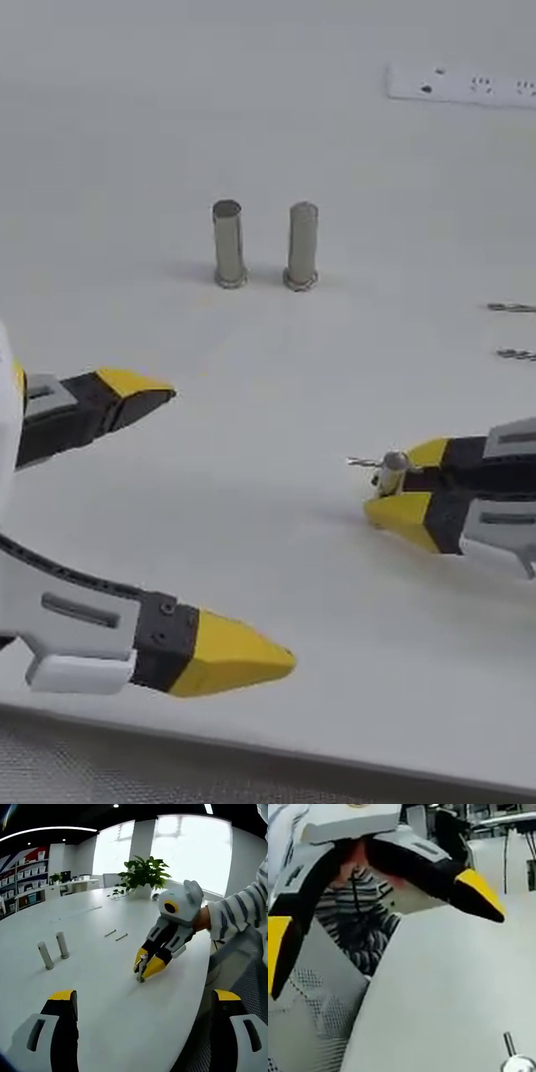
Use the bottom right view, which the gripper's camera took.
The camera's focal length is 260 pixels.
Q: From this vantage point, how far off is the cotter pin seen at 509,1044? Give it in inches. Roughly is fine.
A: 6 inches from the camera.
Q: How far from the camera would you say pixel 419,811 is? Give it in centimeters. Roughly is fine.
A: Its depth is about 510 centimeters.
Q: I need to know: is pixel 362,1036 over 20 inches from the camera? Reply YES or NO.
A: NO
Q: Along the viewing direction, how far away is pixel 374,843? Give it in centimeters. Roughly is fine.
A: I'd say 22 centimeters.
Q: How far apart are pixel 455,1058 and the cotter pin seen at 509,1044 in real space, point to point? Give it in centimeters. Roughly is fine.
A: 4 centimeters
